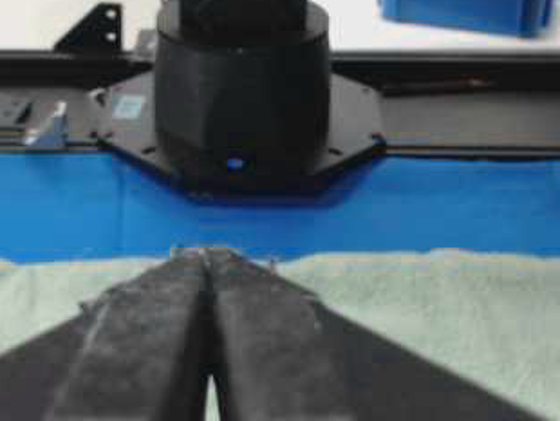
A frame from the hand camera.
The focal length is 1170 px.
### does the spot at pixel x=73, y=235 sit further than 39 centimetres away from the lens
yes

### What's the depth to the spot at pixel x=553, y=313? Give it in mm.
around 632 millimetres

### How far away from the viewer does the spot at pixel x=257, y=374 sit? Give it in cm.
around 10.3 centimetres

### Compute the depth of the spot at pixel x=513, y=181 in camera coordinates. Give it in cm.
around 77.0 centimetres

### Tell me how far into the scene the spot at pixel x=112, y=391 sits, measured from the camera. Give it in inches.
around 3.8 inches

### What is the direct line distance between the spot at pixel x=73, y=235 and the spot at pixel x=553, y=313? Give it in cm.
around 27.5 centimetres

